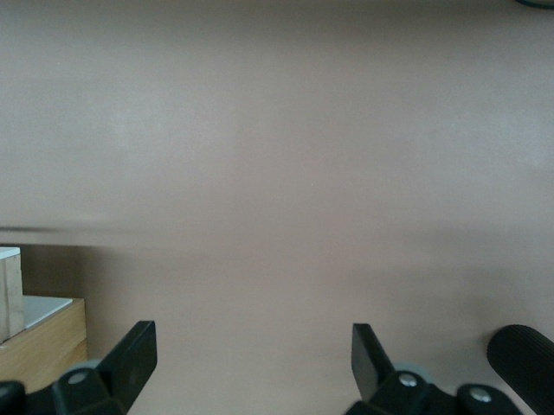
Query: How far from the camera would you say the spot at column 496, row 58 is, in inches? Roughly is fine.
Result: 20 inches.
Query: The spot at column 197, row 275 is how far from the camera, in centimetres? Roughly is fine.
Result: 58 centimetres.
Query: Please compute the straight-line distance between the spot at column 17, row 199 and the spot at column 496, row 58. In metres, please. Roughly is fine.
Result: 0.82 metres.
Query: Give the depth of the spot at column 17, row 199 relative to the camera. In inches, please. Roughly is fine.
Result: 23 inches.
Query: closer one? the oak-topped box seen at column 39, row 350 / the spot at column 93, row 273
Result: The oak-topped box seen at column 39, row 350.
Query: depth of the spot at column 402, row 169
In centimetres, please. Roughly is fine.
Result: 53 centimetres.
